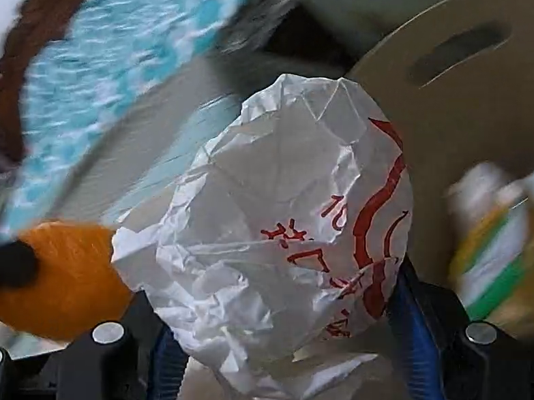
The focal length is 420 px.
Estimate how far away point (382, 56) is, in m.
0.283
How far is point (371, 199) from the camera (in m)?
0.093
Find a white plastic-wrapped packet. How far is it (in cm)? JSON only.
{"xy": [272, 253], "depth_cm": 8.5}
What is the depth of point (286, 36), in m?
0.596
